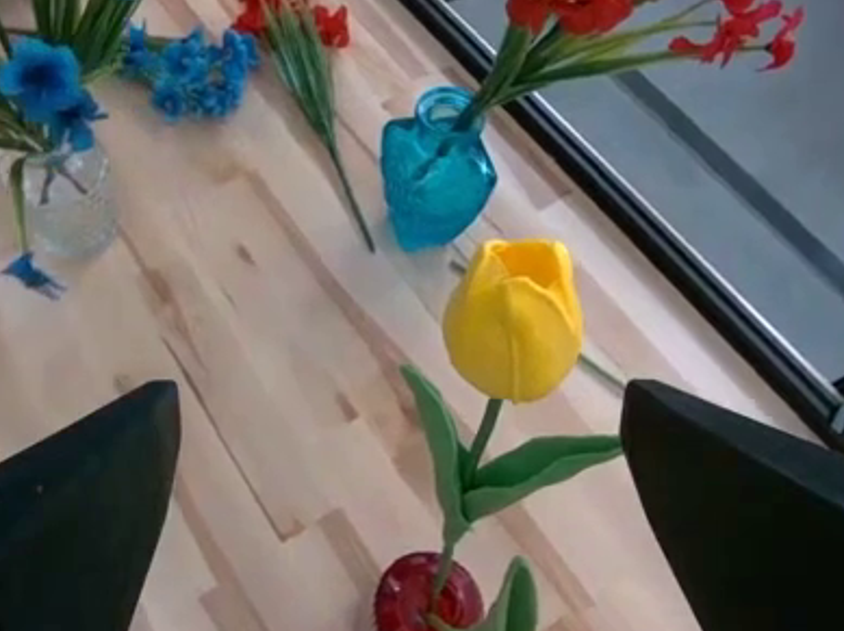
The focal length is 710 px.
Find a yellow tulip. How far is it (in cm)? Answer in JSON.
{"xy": [515, 319], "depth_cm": 16.1}
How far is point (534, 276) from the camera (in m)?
0.16
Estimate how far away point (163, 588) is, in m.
0.42
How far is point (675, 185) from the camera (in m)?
1.74
